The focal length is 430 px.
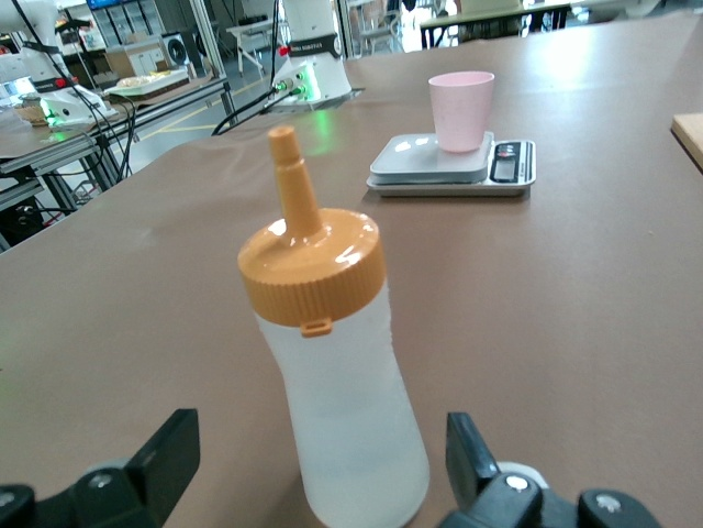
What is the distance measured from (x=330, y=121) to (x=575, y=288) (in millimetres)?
697

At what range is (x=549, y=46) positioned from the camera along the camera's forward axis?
1.226m

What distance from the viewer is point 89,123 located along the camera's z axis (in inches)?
56.36

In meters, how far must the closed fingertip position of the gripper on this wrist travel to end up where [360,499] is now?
0.064

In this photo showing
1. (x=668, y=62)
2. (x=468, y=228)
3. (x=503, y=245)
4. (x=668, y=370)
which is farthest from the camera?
(x=668, y=62)

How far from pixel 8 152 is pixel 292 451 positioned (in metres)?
1.506

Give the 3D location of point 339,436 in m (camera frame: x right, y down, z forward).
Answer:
(-0.006, 0.072, 0.179)

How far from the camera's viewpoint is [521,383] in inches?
10.94

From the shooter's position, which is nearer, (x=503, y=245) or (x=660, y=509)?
(x=660, y=509)

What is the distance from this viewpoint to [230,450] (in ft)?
0.890

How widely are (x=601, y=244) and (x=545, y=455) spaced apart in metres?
0.234

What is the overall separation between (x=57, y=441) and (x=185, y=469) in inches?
9.13

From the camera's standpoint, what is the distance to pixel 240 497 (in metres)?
0.244

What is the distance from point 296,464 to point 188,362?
14.3 centimetres

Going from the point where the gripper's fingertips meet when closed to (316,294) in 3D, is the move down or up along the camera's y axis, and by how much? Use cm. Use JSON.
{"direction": "up", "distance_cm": 5.1}

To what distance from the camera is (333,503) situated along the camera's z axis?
0.204 m

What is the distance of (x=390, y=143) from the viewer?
0.608 m

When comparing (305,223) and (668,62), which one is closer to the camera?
(305,223)

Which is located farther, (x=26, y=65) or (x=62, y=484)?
(x=26, y=65)

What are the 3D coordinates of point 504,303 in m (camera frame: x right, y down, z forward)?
(0.122, 0.030, 0.345)

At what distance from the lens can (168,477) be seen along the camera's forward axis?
126mm

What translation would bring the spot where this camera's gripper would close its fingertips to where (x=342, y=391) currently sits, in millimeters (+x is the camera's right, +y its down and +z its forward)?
(6, -11, 1)

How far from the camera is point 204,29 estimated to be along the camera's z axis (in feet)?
6.089

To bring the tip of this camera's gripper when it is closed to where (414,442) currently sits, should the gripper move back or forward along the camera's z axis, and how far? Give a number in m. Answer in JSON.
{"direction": "forward", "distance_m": 0.051}

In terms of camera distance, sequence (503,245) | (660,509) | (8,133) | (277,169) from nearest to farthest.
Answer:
(277,169) → (660,509) → (503,245) → (8,133)

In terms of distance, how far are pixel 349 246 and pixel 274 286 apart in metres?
0.028

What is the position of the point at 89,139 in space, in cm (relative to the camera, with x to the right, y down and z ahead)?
(-86.2, -41.2, 137.1)
